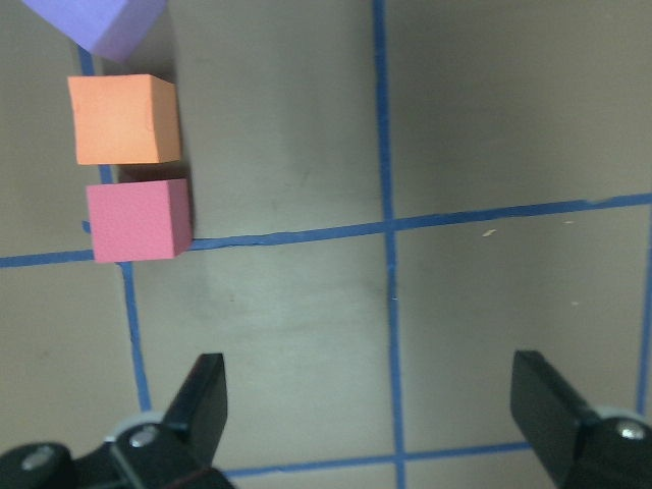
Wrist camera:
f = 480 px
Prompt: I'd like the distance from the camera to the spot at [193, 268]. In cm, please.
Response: Estimated at 42.6 cm.

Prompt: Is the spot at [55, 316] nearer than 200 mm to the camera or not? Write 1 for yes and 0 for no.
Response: 0

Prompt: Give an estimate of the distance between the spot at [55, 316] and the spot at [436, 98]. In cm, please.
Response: My estimate is 38.9 cm.

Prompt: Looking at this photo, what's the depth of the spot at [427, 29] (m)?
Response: The depth is 0.388 m.

